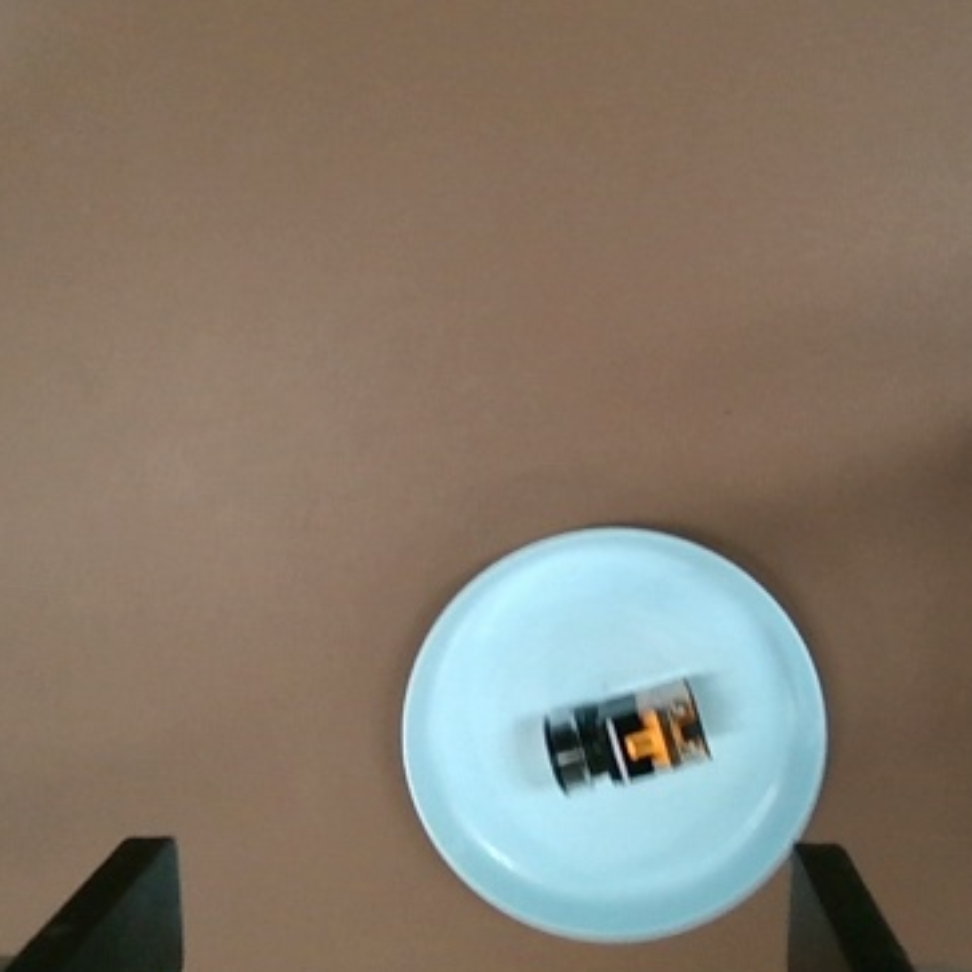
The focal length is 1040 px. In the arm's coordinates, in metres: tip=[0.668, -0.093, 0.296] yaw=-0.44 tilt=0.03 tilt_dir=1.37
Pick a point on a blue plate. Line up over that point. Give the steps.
Blue plate: pixel (591, 615)
Where the gripper would land: (533, 608)
Gap right in the picture ≈ 0.025 m
Gap up in the picture ≈ -0.005 m
Picture right, in the arm's axes = (cos(yaw), sin(yaw)) = (cos(-0.44), sin(-0.44)) = (0.905, -0.426)
Picture up, in the arm's axes = (-sin(yaw), cos(yaw)) = (0.426, 0.905)
Move = gap right × picture right + gap up × picture up = 0.025 × (0.905, -0.426) + (-0.005) × (0.426, 0.905) = (0.020, -0.015) m
Goal = tip + move = (0.668, -0.093) + (0.020, -0.015) = (0.688, -0.108) m
Distance to move = √(0.020² + (-0.015)²) = 0.025 m
Already lined up (within 0.02 m)? 0.025 ≥ 0.02, so no
